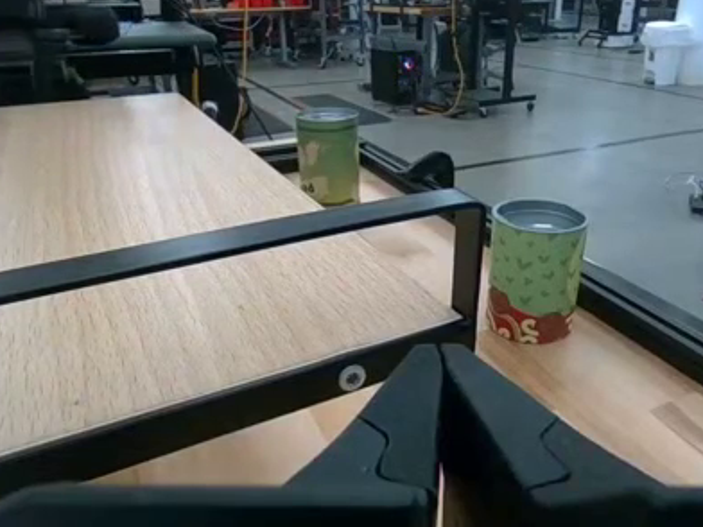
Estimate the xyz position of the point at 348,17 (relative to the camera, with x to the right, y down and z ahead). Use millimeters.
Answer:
(-19, -2409, 5745)

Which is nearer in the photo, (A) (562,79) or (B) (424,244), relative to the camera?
(B) (424,244)

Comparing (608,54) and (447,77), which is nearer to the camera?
(447,77)

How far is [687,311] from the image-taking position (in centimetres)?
217.6

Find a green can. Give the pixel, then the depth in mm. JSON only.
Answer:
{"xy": [325, 153], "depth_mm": 636}

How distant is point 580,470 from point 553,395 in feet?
0.971

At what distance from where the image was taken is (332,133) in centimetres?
62.9

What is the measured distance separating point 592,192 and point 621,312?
130.37 inches

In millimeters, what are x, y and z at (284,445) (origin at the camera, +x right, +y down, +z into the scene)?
(-35, 95, 304)

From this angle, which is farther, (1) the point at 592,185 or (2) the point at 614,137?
(2) the point at 614,137

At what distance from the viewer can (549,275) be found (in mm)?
377

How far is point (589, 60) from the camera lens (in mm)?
6500

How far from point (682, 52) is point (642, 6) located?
80.1 cm

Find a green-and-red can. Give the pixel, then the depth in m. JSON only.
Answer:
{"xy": [538, 271], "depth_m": 0.375}

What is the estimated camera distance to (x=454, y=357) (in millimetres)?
98

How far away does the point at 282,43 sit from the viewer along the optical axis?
581.3 centimetres

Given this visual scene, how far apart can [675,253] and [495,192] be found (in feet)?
3.678

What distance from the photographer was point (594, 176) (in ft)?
12.136

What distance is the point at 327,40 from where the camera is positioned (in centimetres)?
594.2
